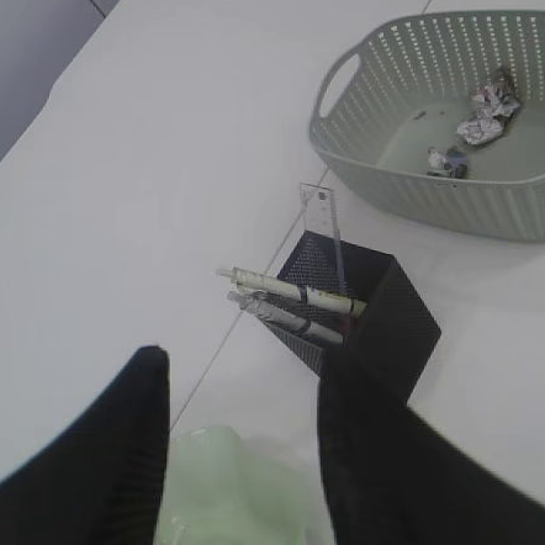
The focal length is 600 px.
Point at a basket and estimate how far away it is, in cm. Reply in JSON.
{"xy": [401, 106], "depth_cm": 56.8}
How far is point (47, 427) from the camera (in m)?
0.593
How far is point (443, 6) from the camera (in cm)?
63.6
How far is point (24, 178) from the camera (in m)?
0.891
